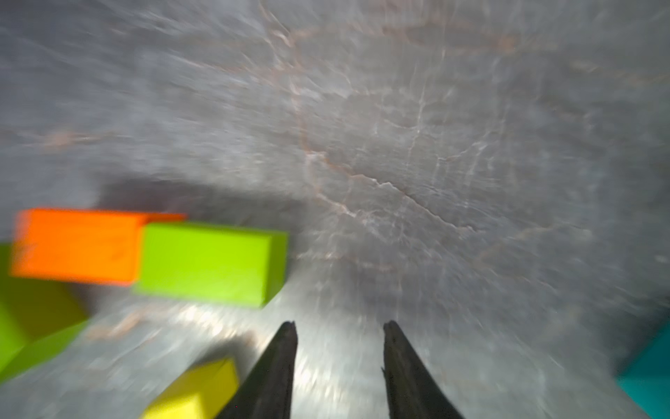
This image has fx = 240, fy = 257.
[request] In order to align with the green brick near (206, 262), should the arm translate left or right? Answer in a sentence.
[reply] For alignment with the green brick near (206, 262), the direction of travel is left.
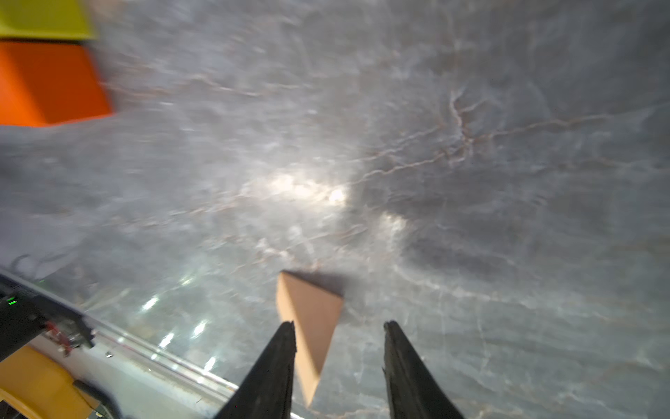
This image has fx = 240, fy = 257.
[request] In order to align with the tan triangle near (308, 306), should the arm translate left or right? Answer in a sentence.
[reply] For alignment with the tan triangle near (308, 306), the direction of travel is left.
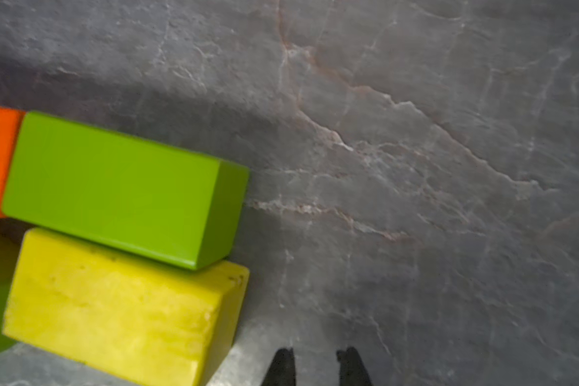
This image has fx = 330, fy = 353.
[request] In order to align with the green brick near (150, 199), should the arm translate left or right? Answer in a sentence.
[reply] For alignment with the green brick near (150, 199), the direction of travel is left.
